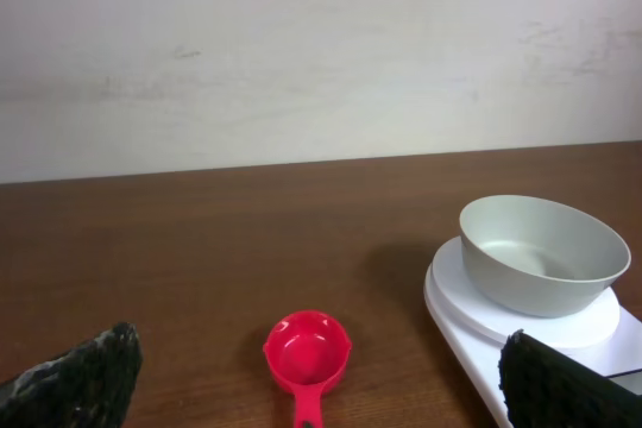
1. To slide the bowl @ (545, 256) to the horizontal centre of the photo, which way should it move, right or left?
left
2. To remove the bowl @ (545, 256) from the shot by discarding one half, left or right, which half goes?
right
